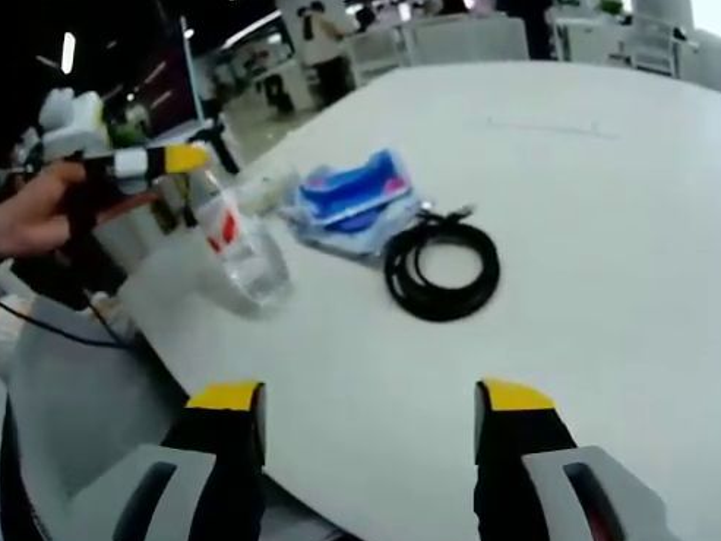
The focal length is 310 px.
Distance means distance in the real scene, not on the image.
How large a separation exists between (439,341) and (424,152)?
1.070ft

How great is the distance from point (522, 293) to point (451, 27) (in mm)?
1126

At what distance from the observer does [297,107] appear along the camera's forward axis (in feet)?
12.57

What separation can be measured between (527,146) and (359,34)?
2.76 meters

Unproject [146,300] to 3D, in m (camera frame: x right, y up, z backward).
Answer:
(-0.340, -0.055, -0.409)

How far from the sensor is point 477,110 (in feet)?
1.70

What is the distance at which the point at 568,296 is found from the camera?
0.704 feet

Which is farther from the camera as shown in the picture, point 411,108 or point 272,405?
point 411,108

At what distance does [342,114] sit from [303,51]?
2.92 m

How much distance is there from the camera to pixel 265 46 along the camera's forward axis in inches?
141.76

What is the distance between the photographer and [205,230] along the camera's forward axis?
26.3cm

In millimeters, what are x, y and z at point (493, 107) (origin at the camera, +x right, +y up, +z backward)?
(265, 318, -510)

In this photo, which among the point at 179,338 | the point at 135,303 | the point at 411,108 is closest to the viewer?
the point at 179,338

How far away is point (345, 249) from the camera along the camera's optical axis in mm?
329

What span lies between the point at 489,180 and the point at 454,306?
0.20m

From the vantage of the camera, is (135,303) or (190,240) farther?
(190,240)

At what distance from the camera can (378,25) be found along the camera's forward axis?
2281mm

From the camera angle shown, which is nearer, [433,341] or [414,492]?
[414,492]

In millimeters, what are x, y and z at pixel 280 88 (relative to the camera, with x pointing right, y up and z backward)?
(-1175, 2614, -3817)

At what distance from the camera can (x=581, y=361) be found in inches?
6.90

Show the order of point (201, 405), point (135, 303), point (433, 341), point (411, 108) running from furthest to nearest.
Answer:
1. point (411, 108)
2. point (135, 303)
3. point (433, 341)
4. point (201, 405)

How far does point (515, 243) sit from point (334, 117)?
25.10 inches

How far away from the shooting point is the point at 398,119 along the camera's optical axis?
1.940 feet
